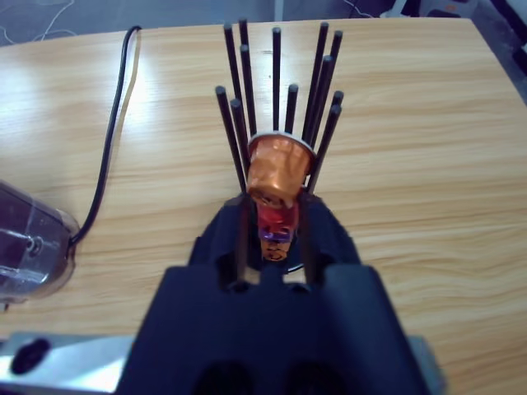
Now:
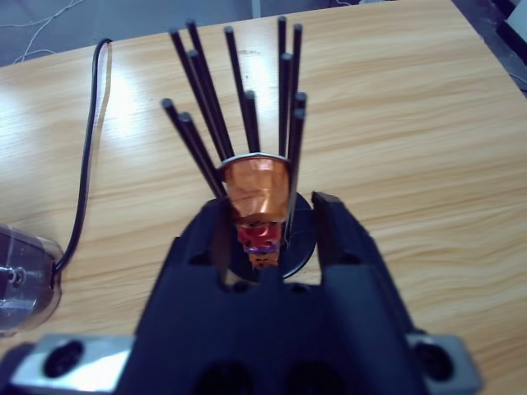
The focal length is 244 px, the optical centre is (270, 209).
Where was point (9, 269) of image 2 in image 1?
[27, 237]
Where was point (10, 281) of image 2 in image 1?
[27, 249]
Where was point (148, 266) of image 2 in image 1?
[161, 247]
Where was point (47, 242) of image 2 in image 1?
[65, 215]
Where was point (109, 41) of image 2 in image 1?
[138, 28]
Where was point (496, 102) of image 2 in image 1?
[508, 124]
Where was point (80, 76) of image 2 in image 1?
[108, 59]
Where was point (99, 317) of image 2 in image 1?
[109, 292]
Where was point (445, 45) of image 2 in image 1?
[464, 65]
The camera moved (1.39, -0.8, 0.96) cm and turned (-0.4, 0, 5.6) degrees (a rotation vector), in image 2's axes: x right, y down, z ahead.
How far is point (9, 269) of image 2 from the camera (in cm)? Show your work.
Same point in image 1: (27, 237)
Lens distortion: too large to triangulate
Depth ≈ 20.0 cm
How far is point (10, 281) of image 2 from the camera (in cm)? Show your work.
Same point in image 1: (27, 249)
Lens distortion: too large to triangulate
Depth ≈ 19.9 cm
